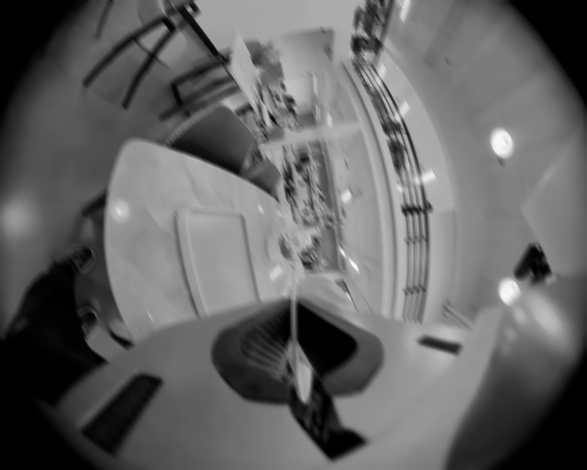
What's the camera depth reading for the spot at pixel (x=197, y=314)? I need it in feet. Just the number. 0.8
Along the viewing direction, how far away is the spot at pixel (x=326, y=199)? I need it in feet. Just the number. 10.5
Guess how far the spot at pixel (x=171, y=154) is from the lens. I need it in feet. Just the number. 0.7
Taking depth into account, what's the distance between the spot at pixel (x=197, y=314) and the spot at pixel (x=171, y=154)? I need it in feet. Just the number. 1.2
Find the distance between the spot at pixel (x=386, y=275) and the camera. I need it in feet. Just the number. 8.5
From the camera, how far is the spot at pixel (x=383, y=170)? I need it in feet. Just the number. 7.9
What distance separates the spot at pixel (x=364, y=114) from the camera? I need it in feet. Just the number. 7.6
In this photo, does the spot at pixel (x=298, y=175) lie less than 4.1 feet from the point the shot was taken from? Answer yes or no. No
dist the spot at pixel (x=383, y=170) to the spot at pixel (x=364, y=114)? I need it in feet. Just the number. 4.5
